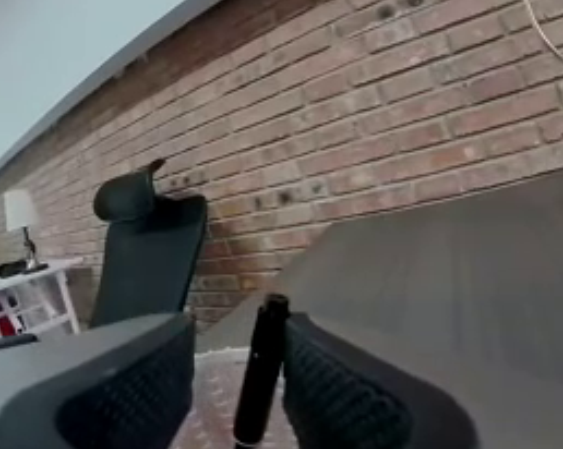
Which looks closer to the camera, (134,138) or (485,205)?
(485,205)

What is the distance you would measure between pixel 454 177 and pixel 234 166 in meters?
0.58

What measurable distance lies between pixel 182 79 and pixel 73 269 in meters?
1.28

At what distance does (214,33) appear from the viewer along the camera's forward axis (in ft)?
2.79

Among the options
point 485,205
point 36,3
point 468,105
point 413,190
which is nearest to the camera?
point 485,205

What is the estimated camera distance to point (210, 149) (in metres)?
0.97

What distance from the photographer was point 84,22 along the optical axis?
93.3cm

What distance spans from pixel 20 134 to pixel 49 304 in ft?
2.92

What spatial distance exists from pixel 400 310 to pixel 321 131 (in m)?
0.55

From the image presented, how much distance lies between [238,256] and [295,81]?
1.792ft

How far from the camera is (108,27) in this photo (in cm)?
87.9

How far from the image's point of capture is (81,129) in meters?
1.28

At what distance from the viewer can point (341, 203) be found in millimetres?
825

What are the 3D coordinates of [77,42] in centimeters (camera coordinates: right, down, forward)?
(-77.4, -67.1, 97.3)

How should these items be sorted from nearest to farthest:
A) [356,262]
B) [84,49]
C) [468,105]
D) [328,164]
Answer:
[356,262] → [468,105] → [328,164] → [84,49]

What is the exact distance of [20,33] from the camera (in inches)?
46.43

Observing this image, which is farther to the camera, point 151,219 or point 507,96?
point 151,219

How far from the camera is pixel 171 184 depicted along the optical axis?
108.6cm

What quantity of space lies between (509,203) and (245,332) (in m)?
0.49

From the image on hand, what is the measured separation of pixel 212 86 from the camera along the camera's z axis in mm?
906

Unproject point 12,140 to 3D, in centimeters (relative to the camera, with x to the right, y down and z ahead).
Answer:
(-149.7, -41.0, 143.2)

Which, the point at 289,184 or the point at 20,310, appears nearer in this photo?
the point at 289,184

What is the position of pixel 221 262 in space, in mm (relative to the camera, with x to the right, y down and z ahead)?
(-191, 126, 1061)
